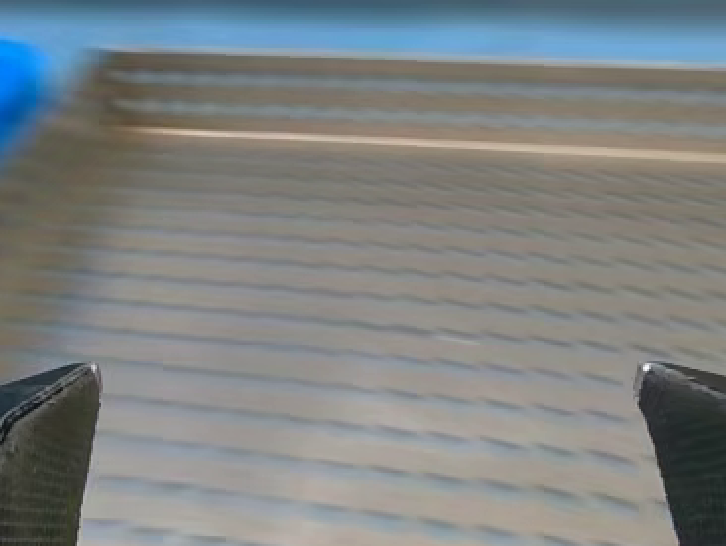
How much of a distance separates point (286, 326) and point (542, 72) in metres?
0.163

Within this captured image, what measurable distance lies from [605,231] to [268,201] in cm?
13.5

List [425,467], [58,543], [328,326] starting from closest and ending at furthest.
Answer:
[58,543], [425,467], [328,326]

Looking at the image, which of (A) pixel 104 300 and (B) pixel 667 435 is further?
(A) pixel 104 300

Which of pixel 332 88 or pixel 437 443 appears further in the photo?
pixel 332 88

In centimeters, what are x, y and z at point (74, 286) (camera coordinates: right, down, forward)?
(-10.9, 0.5, 28.4)

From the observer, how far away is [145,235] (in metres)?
0.310

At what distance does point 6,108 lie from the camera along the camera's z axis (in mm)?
280

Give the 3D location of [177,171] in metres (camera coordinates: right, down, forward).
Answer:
(-0.084, -0.045, 0.347)

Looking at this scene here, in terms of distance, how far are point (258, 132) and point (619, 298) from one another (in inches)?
7.13

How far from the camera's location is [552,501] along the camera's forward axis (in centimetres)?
21.7

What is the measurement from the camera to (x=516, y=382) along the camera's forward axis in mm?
252

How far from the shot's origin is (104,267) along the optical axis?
0.293 m

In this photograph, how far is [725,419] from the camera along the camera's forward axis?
88 mm

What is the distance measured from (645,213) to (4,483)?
0.296 meters

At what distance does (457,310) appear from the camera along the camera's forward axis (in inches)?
10.95

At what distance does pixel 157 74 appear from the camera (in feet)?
1.190

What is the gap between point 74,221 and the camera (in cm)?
31.6

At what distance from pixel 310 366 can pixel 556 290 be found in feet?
0.310

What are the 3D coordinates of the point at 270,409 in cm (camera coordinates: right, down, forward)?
(-2.9, 4.3, 24.0)

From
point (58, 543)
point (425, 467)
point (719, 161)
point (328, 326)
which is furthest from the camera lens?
point (719, 161)

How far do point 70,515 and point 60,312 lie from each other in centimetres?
20.0

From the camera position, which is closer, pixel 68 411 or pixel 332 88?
pixel 68 411
